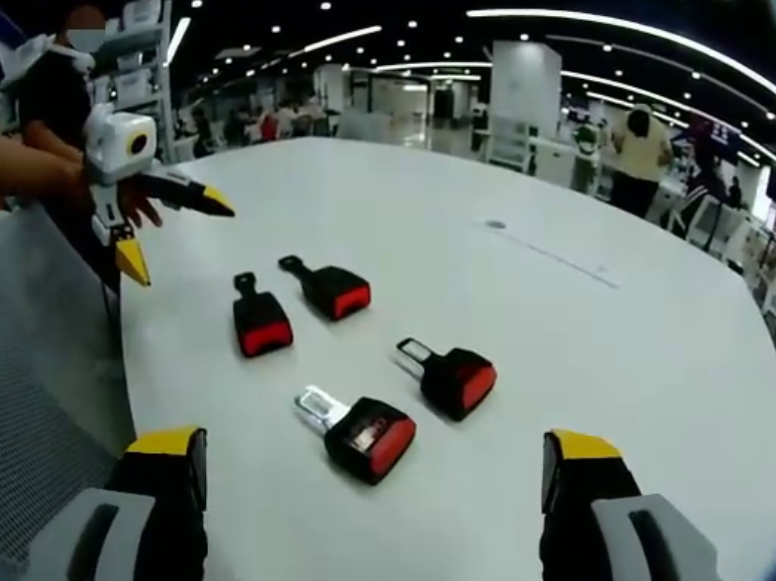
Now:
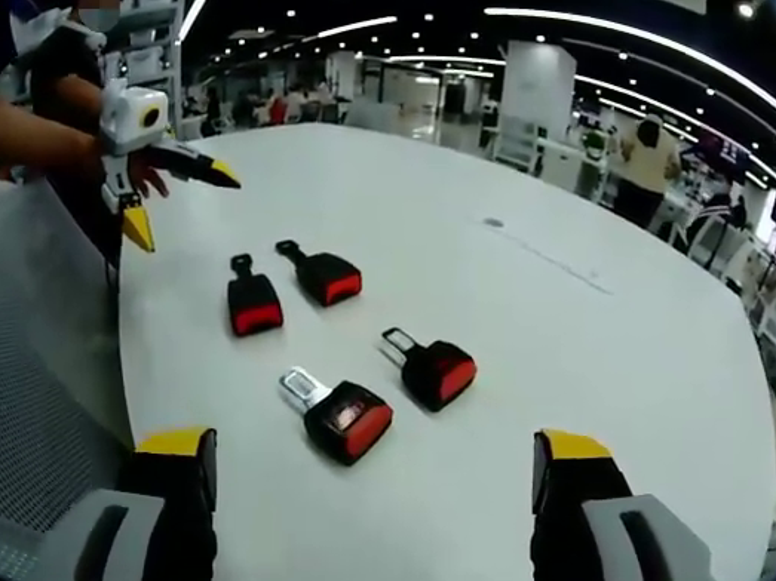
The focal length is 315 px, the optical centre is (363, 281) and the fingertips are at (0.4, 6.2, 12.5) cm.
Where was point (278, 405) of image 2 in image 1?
[295, 426]
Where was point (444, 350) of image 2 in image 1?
[462, 357]
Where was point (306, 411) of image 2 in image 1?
[325, 431]
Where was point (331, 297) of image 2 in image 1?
[340, 310]
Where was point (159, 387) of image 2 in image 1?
[168, 414]
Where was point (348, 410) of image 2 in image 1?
[370, 428]
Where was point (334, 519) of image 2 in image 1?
[362, 539]
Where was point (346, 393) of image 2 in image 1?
[366, 410]
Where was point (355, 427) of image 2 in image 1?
[379, 445]
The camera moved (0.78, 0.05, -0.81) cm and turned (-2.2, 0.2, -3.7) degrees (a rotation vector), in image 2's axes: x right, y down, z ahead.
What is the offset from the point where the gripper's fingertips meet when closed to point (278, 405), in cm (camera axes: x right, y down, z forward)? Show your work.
In image 1: (295, 426)
Lens distortion: small
Corrected for the turn = (295, 426) rotated by (2.2, -0.2, 3.7) degrees = (286, 407)
Disparity in x = 286 − 278 = 8 px, too small to triangulate
Estimated depth ≈ 23.1 cm
Right of the camera ≈ -6.8 cm
Down from the camera ≈ 9.9 cm
From the fingertips = (right, down, depth) − fingertips = (-6.8, 9.9, 23.1) − (0.4, 6.2, 12.5) = (-7.2, 3.7, 10.6) cm
Between the fingers? no
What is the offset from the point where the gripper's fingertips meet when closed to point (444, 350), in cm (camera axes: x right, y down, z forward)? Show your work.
In image 1: (462, 357)
Lens distortion: too large to triangulate
Estimated depth ≈ 24.8 cm
Right of the camera ≈ 6.6 cm
Down from the camera ≈ 5.6 cm
From the fingertips = (right, down, depth) − fingertips = (6.6, 5.6, 24.8) − (0.4, 6.2, 12.5) = (6.2, -0.6, 12.3) cm
Between the fingers? no
